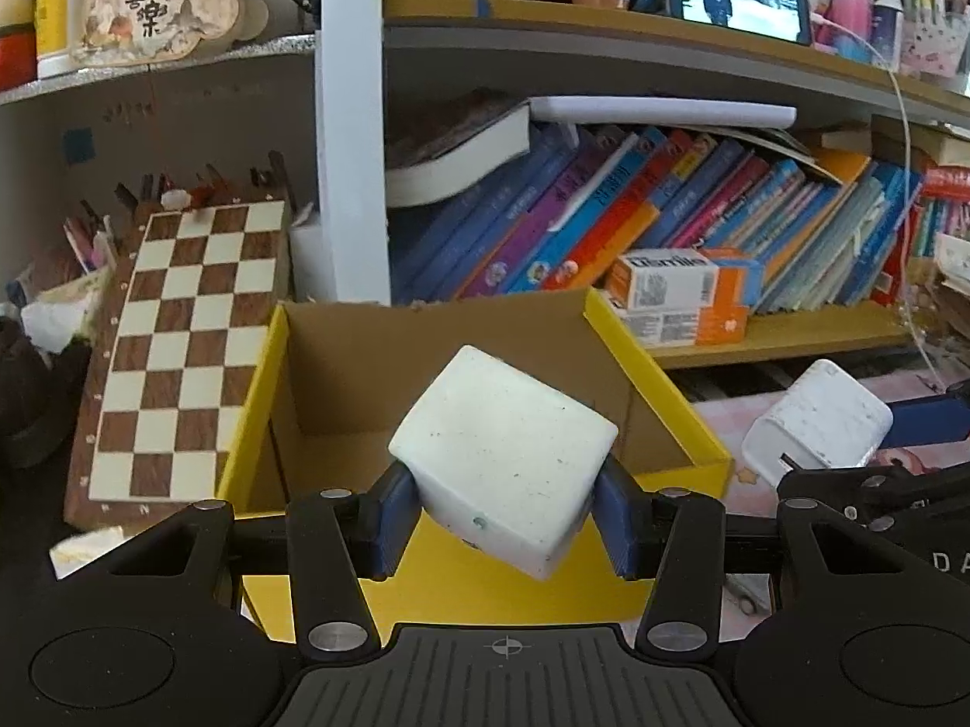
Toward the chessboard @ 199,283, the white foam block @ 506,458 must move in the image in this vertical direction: up.
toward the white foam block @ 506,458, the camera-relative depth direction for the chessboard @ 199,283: closer
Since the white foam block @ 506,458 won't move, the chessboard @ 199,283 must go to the right in the image to meet it.
